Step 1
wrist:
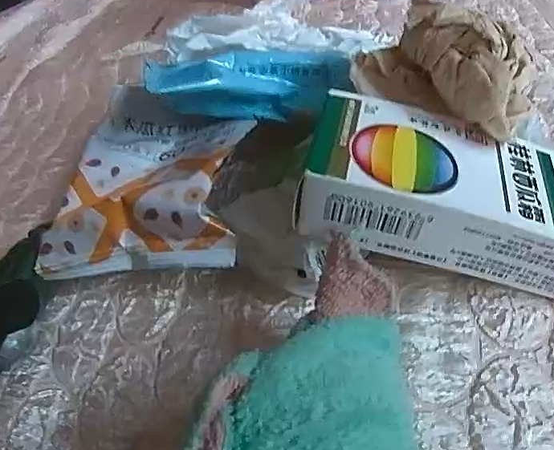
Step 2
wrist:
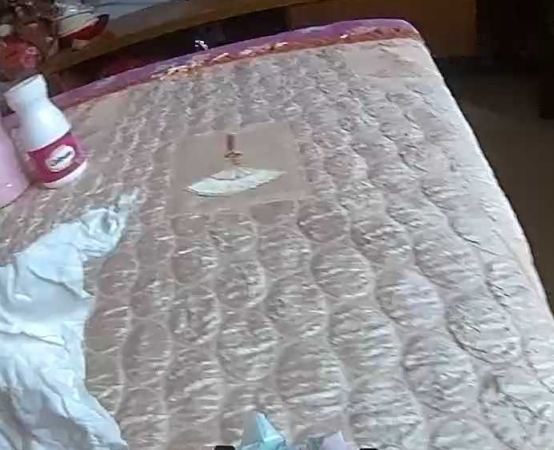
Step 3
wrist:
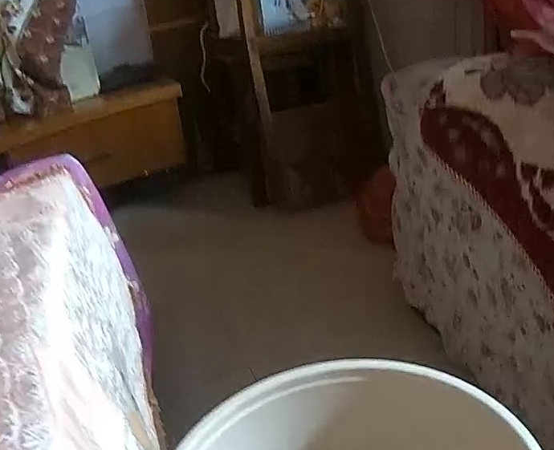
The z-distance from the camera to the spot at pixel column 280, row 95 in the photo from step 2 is 488 millimetres.
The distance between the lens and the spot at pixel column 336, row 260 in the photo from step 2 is 271 millimetres.
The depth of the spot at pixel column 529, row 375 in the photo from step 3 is 574 millimetres.
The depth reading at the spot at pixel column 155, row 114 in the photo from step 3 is 1421 millimetres.
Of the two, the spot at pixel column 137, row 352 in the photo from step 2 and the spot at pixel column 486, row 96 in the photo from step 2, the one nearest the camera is the spot at pixel column 137, row 352 in the photo from step 2.
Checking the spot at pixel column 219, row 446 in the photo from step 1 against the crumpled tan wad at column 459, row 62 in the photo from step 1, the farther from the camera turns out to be the crumpled tan wad at column 459, row 62 in the photo from step 1.
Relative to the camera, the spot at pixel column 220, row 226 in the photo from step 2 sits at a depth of 322 millimetres.
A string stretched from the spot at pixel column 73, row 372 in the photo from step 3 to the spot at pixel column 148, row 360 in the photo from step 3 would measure 412 millimetres.
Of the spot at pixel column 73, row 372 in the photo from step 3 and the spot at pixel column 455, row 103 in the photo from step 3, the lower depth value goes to the spot at pixel column 73, row 372 in the photo from step 3.
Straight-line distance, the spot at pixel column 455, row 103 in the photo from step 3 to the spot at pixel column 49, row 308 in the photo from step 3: 524 millimetres.
